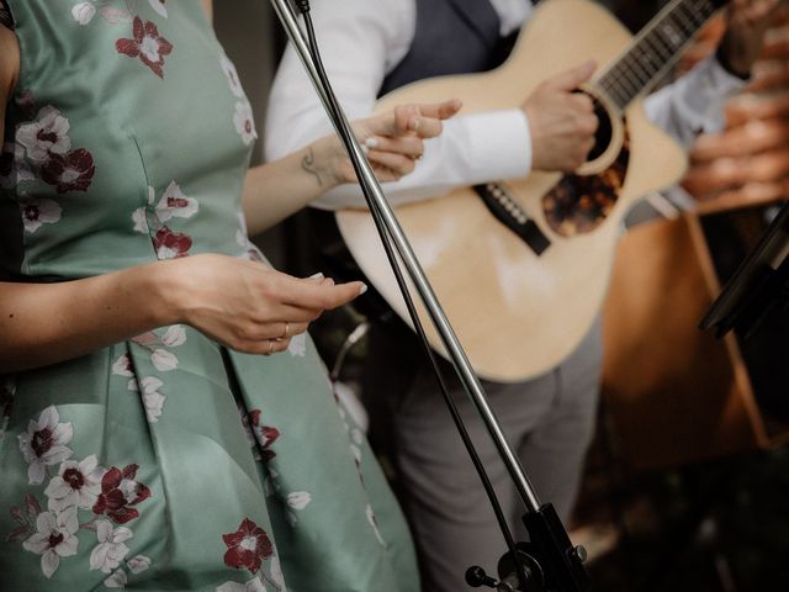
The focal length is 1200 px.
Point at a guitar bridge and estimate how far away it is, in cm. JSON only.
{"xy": [512, 215], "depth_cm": 172.2}
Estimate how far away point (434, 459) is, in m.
1.758
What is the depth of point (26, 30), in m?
1.227
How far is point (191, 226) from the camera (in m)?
1.337
